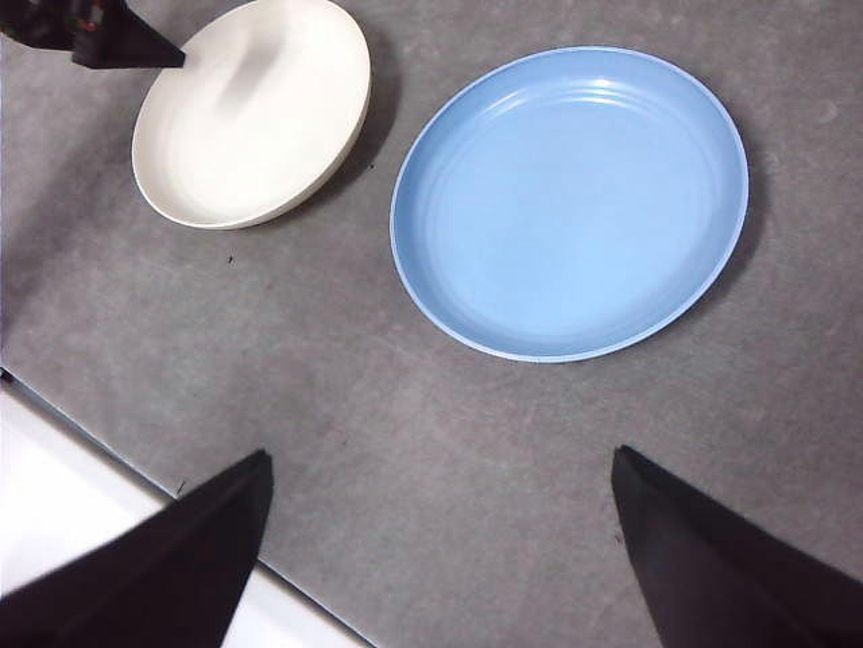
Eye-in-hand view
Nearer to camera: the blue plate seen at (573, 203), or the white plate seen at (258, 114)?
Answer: The blue plate.
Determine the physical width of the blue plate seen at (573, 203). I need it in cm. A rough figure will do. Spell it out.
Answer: Twenty centimetres.
